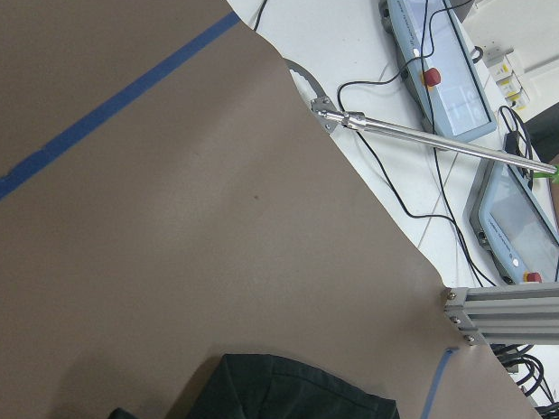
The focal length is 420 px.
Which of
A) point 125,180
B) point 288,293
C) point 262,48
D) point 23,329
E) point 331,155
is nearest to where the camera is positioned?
point 23,329

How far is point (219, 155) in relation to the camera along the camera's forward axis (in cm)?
33.1

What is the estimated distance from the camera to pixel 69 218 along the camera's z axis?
0.832ft

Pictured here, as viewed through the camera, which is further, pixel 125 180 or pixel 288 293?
pixel 288 293

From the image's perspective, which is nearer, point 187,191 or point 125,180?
point 125,180

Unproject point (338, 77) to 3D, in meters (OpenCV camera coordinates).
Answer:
(0.087, -0.196, 0.624)

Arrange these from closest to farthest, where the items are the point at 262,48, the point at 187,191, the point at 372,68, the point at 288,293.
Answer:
the point at 187,191 < the point at 288,293 < the point at 262,48 < the point at 372,68

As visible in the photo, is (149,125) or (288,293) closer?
(149,125)

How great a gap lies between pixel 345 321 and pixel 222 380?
13.6cm

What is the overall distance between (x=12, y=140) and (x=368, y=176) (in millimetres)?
470

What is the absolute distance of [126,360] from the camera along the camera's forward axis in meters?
0.256

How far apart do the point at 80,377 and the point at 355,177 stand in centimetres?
29.8

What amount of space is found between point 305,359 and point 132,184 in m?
0.193

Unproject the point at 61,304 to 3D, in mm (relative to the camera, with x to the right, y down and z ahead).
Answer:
(-125, 55, 241)

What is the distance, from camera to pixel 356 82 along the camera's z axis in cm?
64.7

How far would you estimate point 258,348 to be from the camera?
0.316 m

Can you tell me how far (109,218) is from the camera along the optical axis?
10.55 inches

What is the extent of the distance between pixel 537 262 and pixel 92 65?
879 millimetres

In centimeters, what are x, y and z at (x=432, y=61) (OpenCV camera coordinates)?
(27.0, -26.1, 74.6)

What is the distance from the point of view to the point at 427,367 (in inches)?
17.06

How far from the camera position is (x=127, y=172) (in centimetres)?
28.2

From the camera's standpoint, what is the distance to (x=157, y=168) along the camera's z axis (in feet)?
0.972

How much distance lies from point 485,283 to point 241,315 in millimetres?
594
